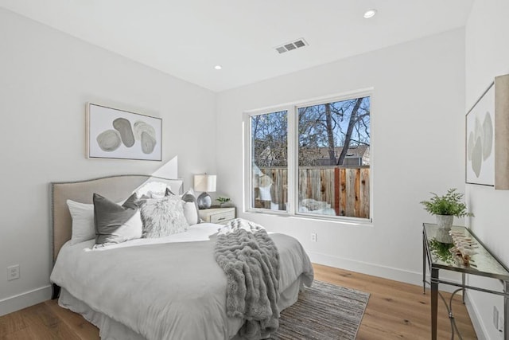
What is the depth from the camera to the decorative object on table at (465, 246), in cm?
162.9
